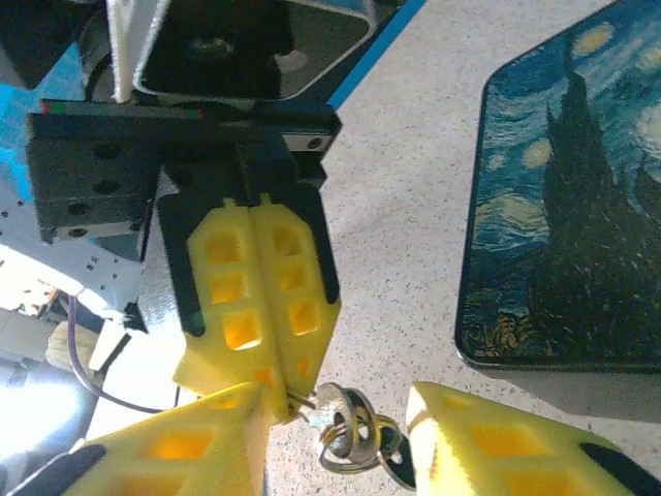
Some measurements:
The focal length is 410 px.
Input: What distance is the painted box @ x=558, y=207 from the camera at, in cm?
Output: 16.3
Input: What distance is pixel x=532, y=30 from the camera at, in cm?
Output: 36.6
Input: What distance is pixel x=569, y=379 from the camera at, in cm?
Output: 13.8
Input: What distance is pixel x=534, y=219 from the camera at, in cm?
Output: 17.0
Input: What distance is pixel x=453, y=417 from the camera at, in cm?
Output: 7.1
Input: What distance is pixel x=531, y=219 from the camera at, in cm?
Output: 17.1
